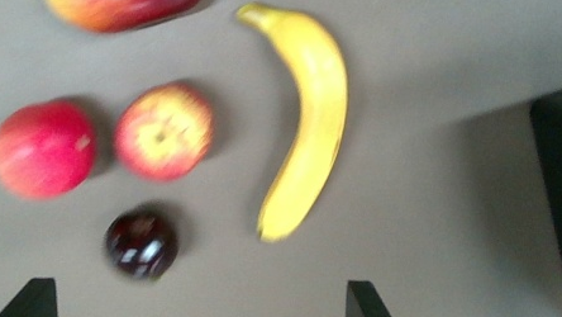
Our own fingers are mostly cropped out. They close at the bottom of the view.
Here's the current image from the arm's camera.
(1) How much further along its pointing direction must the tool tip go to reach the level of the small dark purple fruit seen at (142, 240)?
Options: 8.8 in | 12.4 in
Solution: 8.8 in
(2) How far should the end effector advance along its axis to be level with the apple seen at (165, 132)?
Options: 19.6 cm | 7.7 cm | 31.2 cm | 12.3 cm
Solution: 19.6 cm
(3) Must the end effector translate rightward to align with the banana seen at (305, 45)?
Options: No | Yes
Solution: Yes
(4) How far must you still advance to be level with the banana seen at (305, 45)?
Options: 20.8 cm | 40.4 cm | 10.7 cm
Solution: 20.8 cm
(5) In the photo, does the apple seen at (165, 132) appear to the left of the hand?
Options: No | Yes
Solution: Yes
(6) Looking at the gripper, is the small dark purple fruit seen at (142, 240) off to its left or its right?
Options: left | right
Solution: left
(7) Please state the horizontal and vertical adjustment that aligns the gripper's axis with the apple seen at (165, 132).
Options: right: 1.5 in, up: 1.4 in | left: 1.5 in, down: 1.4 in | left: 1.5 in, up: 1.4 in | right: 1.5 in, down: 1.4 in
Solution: left: 1.5 in, up: 1.4 in
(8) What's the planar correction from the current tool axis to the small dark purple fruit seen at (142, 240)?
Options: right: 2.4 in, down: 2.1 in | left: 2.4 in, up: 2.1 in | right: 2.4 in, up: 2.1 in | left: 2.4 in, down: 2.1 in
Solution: left: 2.4 in, down: 2.1 in
